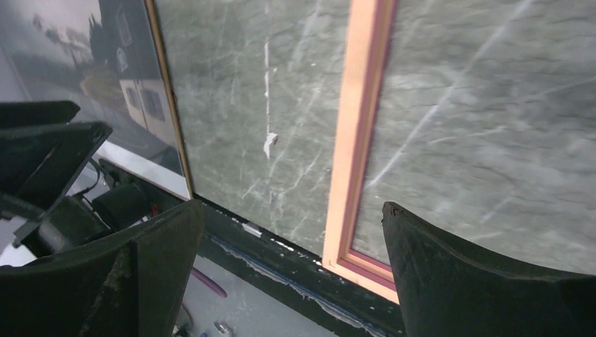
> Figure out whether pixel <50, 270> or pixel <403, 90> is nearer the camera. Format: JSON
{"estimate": "pixel <50, 270>"}
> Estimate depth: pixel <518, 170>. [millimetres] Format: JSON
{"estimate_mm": 191}
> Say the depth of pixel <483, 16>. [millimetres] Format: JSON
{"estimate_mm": 163}
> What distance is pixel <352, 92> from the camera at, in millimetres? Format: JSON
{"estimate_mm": 202}
